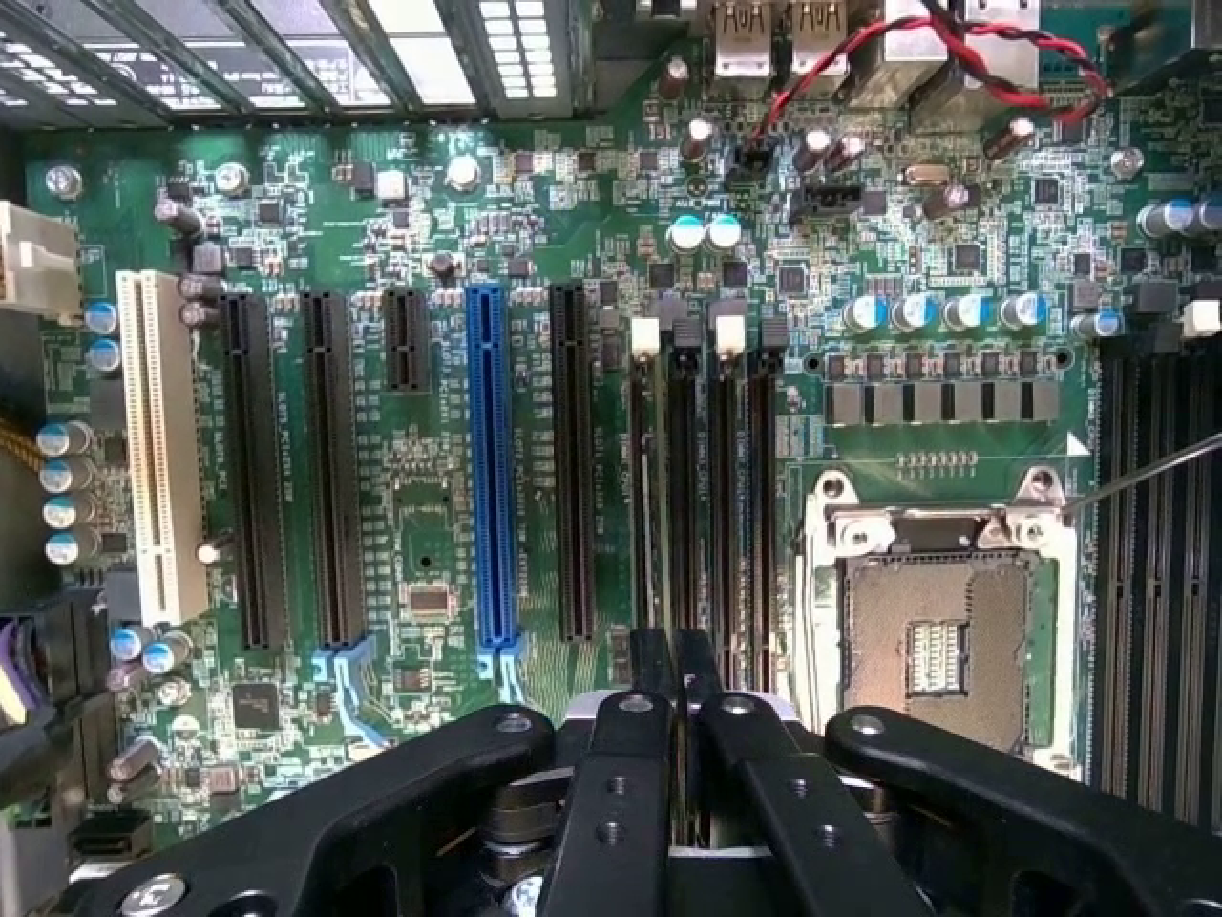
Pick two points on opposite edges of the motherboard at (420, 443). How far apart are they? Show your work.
Real span ≈ 27.0 cm
Edges: (45, 470), (1098, 395)
Span in pixels = √((1098 − 45)² + (470 − 395)²) = 1056 px
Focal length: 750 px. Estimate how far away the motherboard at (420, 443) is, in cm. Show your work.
Distance from the camera = focal length × real span ÷ span in pixels = 750 × 27.0 ÷ 1056 = 19.2 cm
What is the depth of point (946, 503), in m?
0.198
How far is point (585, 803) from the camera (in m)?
0.086
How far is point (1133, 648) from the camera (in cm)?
20.2
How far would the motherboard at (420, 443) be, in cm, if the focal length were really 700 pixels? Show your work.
Distance from the camera = focal length × real span ÷ span in pixels = 700 × 27.0 ÷ 1056 = 17.9 cm
